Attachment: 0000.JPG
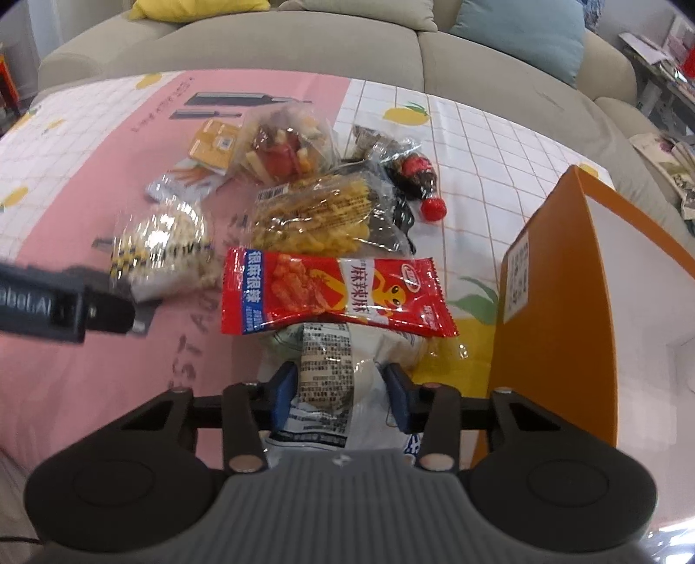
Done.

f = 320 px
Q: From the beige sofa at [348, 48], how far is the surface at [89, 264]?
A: 582 millimeters
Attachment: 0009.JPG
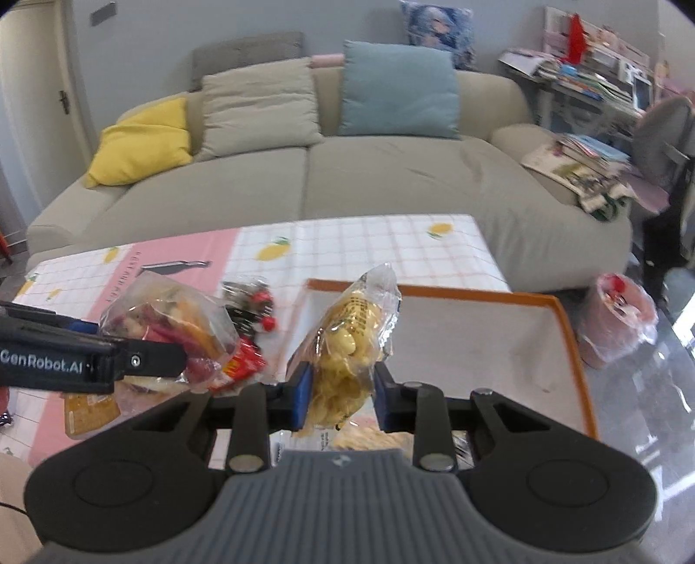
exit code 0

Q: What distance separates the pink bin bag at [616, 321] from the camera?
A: 631 millimeters
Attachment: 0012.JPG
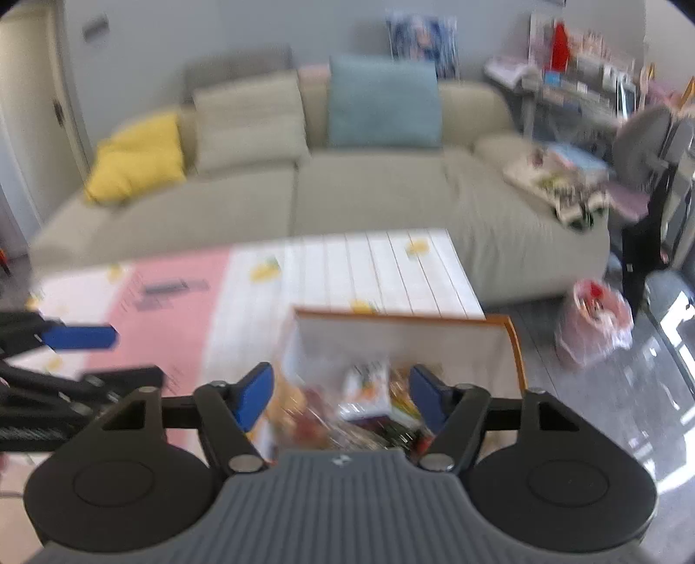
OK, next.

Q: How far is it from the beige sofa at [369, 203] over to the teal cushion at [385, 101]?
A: 536 millimeters
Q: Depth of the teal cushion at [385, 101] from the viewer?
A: 1071 millimeters
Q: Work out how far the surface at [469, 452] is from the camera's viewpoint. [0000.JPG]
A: 172 millimeters
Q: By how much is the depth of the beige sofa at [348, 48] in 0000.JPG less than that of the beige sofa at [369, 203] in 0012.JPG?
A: 350 millimeters
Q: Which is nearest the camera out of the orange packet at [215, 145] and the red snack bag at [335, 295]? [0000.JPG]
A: the red snack bag
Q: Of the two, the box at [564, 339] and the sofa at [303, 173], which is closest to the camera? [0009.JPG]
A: the box
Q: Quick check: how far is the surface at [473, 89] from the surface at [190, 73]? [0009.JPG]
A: 1267 millimeters
